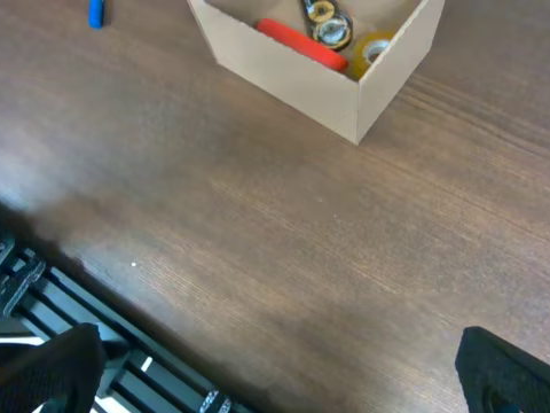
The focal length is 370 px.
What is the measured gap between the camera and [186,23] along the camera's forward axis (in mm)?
463

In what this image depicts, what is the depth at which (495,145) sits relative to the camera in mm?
346

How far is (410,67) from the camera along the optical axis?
1.198ft

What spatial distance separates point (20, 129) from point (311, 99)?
368mm

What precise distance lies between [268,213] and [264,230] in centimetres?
1.7

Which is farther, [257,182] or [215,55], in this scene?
[215,55]

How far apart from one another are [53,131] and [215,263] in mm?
271

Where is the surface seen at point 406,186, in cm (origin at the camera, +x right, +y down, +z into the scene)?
(12.5, -1.9, 35.1)

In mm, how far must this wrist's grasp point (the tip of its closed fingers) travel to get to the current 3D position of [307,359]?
250

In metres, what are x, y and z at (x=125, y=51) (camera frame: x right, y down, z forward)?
(-0.188, -0.196, 0.469)

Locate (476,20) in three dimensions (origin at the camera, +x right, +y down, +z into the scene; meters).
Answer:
(0.215, -0.199, 0.389)

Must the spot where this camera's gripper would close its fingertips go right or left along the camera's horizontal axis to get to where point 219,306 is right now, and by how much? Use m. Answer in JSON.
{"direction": "left", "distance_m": 0.054}

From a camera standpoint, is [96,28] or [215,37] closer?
[215,37]

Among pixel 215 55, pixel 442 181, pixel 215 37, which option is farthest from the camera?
pixel 215 55

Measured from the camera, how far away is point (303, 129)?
389mm

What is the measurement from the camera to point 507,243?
0.319 m

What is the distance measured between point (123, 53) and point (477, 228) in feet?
1.479

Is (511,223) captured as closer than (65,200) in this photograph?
Yes

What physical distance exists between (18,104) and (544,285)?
2.002 ft

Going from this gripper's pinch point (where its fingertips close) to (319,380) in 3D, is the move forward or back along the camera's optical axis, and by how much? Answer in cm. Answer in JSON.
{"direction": "forward", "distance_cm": 22.2}

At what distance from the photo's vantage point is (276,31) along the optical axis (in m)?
0.378

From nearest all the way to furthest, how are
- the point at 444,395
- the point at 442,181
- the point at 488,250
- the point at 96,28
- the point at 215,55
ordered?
1. the point at 444,395
2. the point at 488,250
3. the point at 442,181
4. the point at 215,55
5. the point at 96,28

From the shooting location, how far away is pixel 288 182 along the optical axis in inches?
14.76

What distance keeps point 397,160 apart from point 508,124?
11.0 centimetres

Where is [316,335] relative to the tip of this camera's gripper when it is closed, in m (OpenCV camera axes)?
(0.035, 0.079, 0.233)

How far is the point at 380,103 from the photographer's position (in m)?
0.353

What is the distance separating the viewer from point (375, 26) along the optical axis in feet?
1.335
